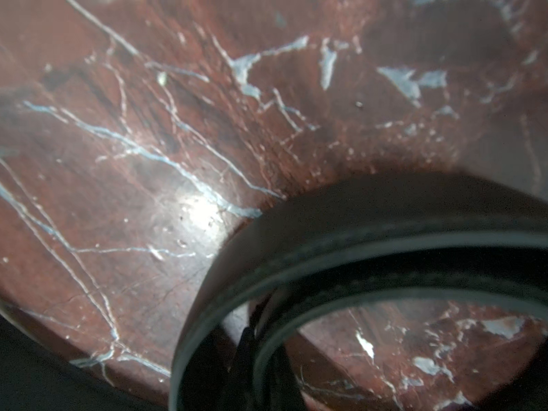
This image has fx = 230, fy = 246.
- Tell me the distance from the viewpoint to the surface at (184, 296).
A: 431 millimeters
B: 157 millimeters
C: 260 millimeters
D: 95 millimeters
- D
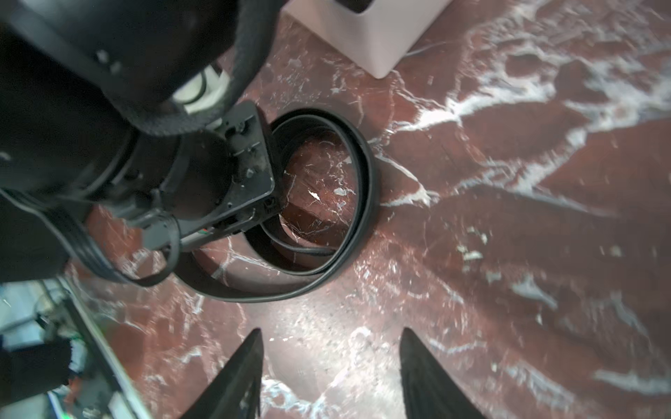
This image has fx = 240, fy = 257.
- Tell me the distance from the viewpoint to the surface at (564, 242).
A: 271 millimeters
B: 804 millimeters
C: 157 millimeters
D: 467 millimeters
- C
